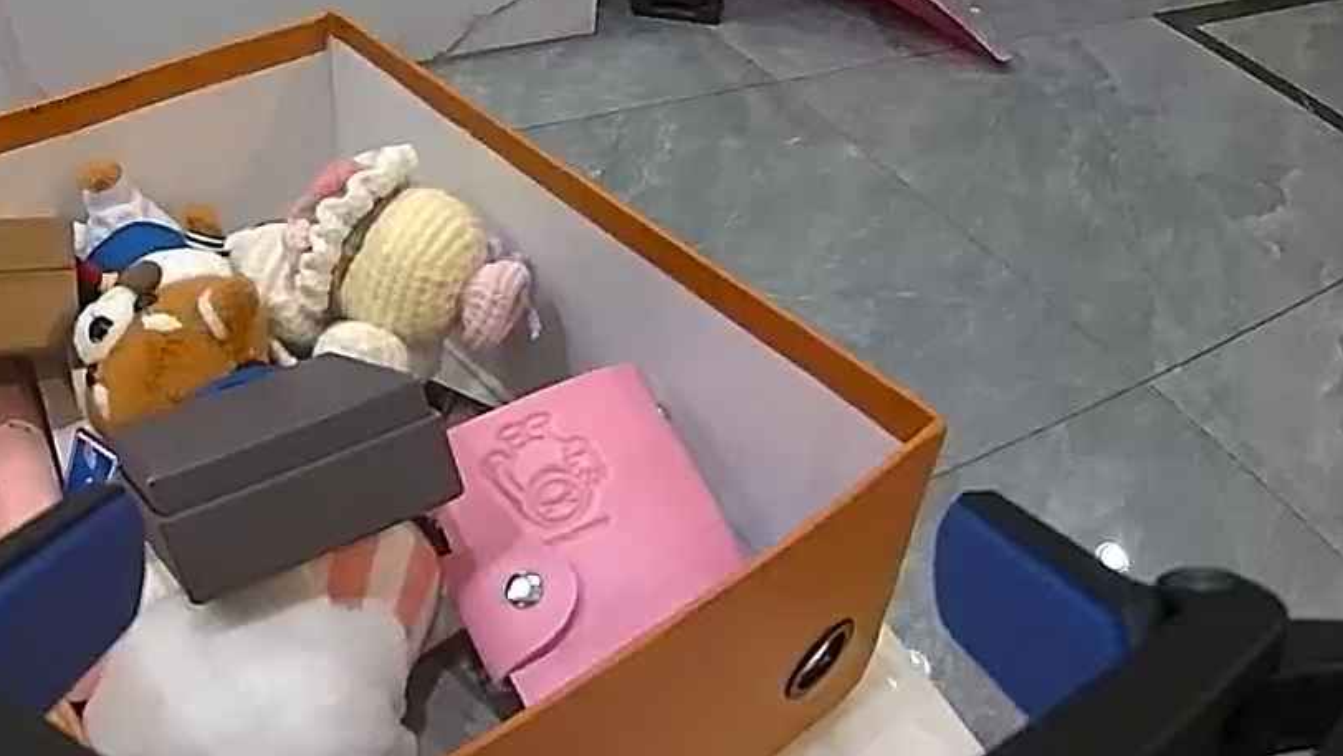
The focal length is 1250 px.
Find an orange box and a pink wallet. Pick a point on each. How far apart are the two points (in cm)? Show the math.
Orange box: at (716, 371), depth ≈ 39.7 cm
Pink wallet: at (587, 526), depth ≈ 38.9 cm
Offset in the image plane ≈ 6.4 cm
Depth offset = 39.7 - 38.9 = 0.8 cm
Straight-line distance = √(offset in the image plane² + depth offset²) = √(6.4² + 0.8²) = 6.4 cm
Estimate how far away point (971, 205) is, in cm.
132.8
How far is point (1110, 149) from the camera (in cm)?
143.8
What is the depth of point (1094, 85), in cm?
157.6
